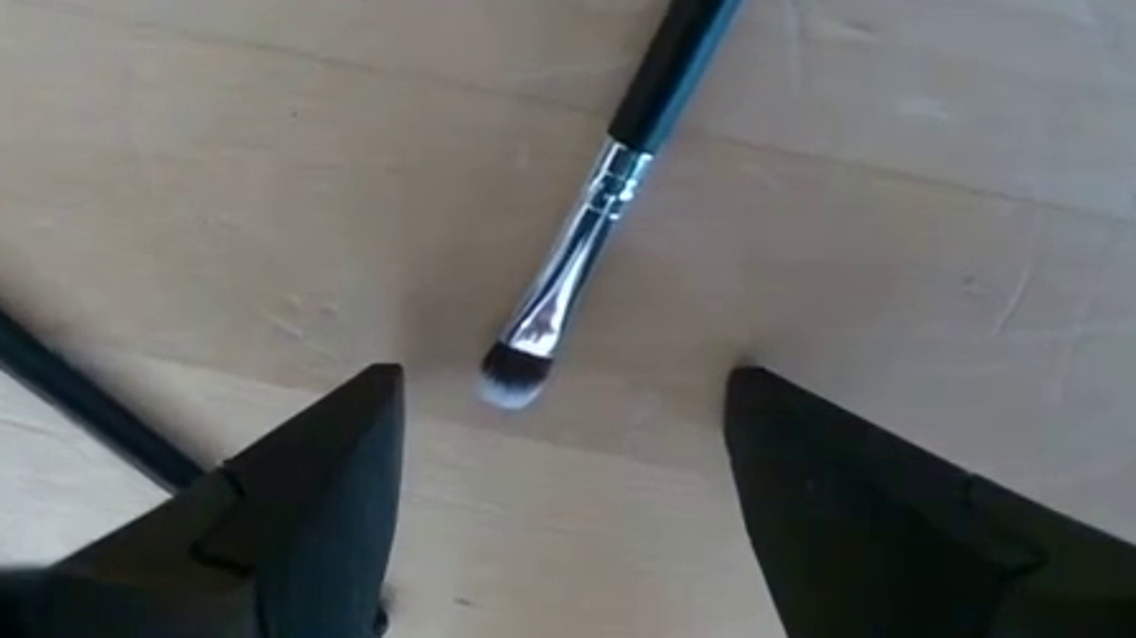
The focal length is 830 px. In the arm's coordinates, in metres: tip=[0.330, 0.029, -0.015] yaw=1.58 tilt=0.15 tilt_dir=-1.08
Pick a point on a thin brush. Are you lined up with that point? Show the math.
Thin brush: pixel (606, 202)
Spot straight below the gripper: (577, 400)
Error right in the picture ~ 0.002 m
Error up in the picture ~ 0.028 m
Picture right, in the arm's axes = (cos(yaw), sin(yaw)) = (cos(1.58), sin(1.58)) = (-0.009, 1.000)
Picture up, in the arm's axes = (-sin(yaw), cos(yaw)) = (-1.000, -0.009)
Move = error right * picture right + error up * picture up = 0.002 * (-0.009, 1.000) + 0.028 * (-1.000, -0.009) = (-0.028, 0.002) m
Goal = tip + move = (0.330, 0.029) + (-0.028, 0.002) = (0.302, 0.031) m
Distance to move = sqrt((-0.028)**2 + 0.002**2) = 0.028 m
Lined up (within 0.02 m)? 0.028 >= 0.02, so no
